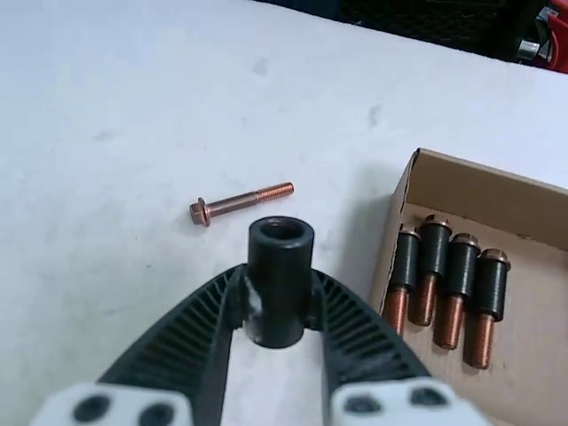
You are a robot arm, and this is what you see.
- Ignore everything else; how wide is the upright black cylindrical sleeve?
- 0.020 meters.
- Compute the real length of the upright black cylindrical sleeve.
- 0.043 meters.
